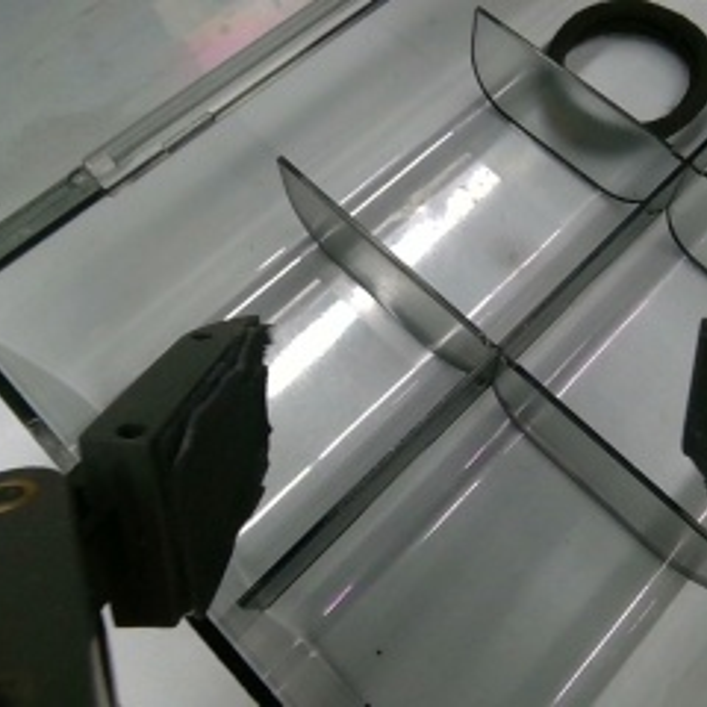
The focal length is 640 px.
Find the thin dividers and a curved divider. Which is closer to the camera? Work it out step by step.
Thin dividers: at (461, 334), depth ≈ 12.0 cm
Curved divider: at (564, 119), depth ≈ 14.8 cm
Comparison: 12.0 < 14.8
Closer: thin dividers
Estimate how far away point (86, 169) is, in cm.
10.2
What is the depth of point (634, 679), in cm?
11.8
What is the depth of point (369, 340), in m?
0.140
